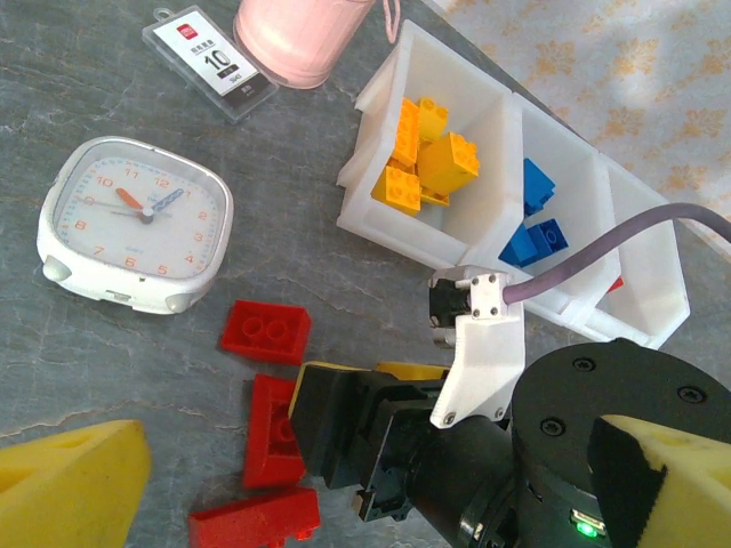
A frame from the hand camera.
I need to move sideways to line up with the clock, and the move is 12.8 centimeters to the left.
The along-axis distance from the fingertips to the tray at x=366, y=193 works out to 24.2 centimeters.
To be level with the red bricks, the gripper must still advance 16.5 centimeters.
